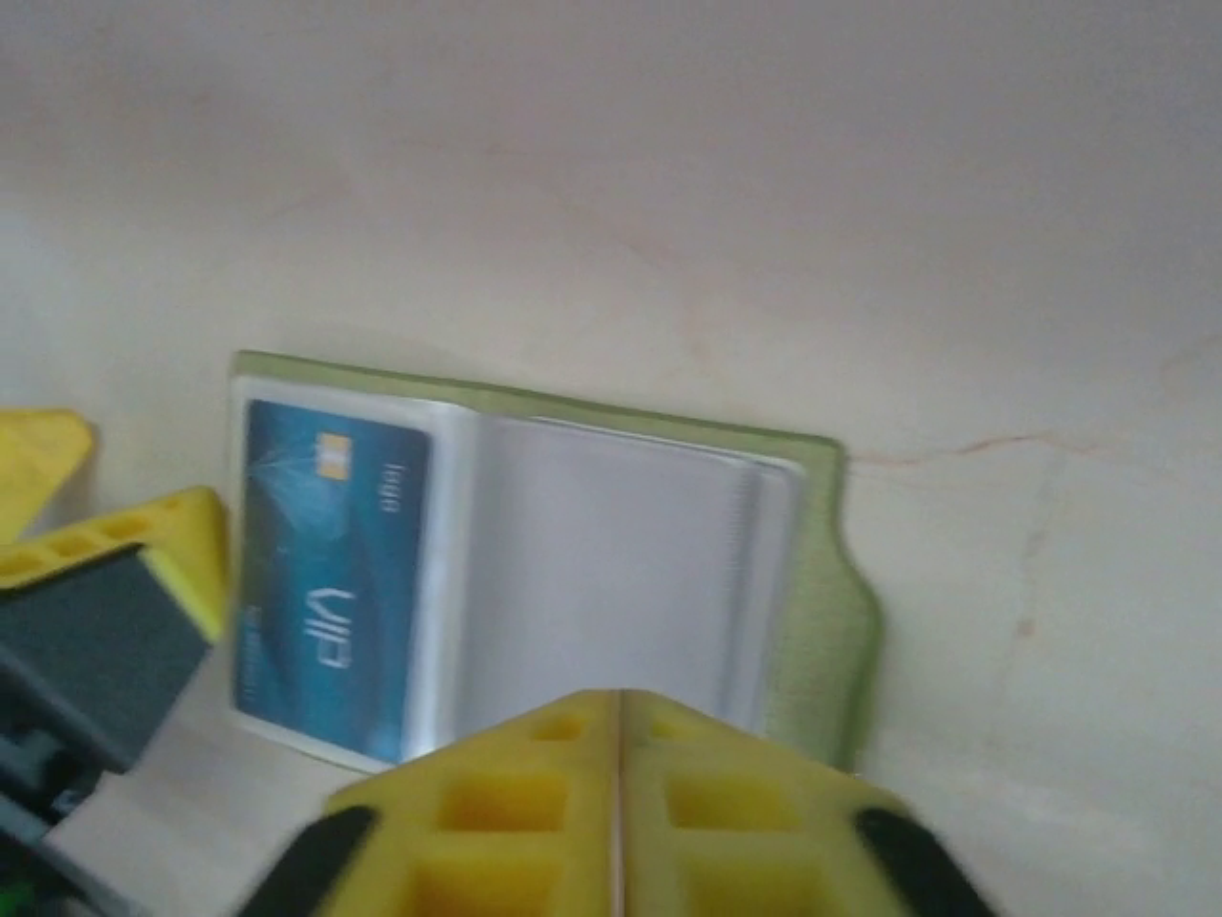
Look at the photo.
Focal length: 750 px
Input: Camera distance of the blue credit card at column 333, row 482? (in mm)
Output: 187
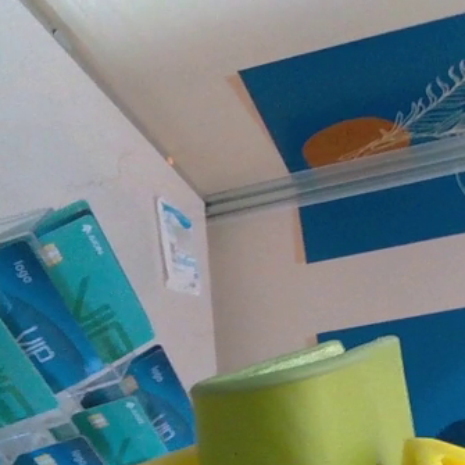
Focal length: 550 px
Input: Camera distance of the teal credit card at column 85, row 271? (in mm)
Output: 284
